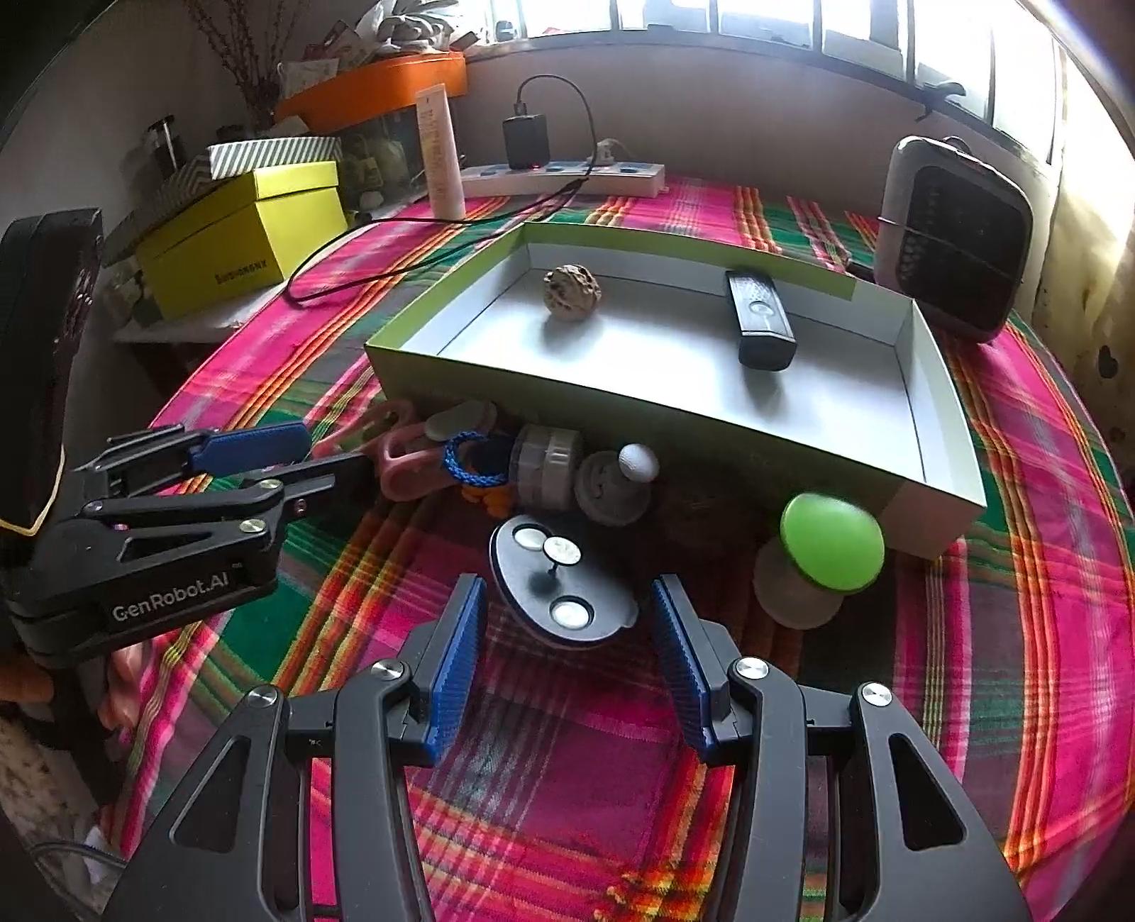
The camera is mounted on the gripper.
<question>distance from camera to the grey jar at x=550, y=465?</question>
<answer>~13.0 cm</answer>
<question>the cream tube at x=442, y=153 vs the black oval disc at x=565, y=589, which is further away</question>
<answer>the cream tube</answer>
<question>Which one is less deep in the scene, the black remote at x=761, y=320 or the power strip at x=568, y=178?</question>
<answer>the black remote</answer>
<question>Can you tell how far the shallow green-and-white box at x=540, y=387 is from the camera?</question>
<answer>~14.1 cm</answer>
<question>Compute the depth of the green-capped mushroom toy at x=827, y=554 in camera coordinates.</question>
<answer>~9.8 cm</answer>
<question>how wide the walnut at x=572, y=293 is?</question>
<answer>~2.9 cm</answer>
